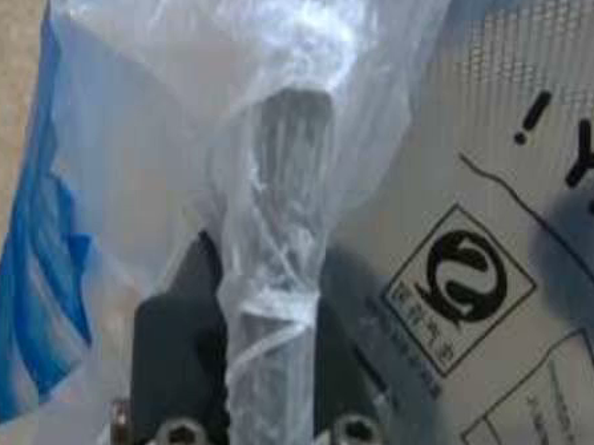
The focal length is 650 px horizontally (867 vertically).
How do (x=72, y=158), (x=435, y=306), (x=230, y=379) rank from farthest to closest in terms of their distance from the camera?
(x=435, y=306)
(x=72, y=158)
(x=230, y=379)

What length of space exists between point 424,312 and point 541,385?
0.051 m

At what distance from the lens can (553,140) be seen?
249 mm

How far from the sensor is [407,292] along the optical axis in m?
0.307

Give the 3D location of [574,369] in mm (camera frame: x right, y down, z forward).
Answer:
(106, 44, 277)

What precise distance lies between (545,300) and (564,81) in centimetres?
7.0

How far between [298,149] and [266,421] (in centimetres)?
3.3

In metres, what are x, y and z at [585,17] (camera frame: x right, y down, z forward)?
(0.087, -0.047, 0.226)

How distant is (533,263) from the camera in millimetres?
273

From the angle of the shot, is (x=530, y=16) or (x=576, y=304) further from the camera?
(x=576, y=304)

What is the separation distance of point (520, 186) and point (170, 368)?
18.2cm

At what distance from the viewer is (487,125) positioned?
25.7 cm

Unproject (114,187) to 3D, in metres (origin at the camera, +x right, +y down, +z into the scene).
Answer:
(-0.043, -0.006, 0.152)

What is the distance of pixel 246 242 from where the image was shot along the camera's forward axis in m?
0.104

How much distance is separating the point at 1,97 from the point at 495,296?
34.1 cm

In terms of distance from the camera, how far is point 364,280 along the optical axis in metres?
0.314

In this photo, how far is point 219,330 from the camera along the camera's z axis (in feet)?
0.400

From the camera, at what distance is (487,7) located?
232 millimetres

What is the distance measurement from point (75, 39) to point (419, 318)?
208 millimetres

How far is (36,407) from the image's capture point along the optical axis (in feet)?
0.596

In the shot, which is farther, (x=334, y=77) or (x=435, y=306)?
(x=435, y=306)

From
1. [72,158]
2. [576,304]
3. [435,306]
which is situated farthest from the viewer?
[435,306]
